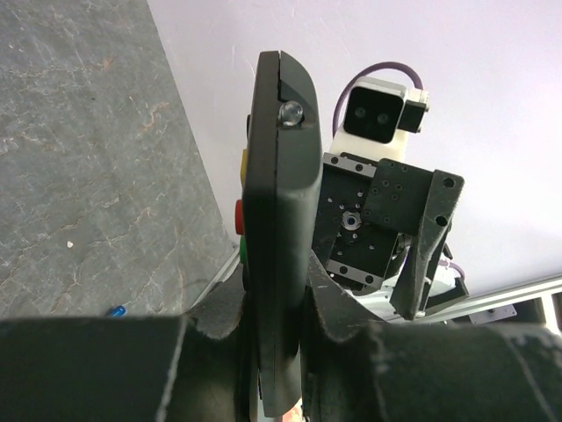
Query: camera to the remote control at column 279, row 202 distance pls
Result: That's 56 millimeters.
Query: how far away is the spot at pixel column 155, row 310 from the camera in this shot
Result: Depth: 423 millimeters.
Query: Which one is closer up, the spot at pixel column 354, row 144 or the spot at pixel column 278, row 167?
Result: The closer one is the spot at pixel column 278, row 167.
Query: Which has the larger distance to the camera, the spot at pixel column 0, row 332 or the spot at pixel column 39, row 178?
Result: Farther: the spot at pixel column 39, row 178
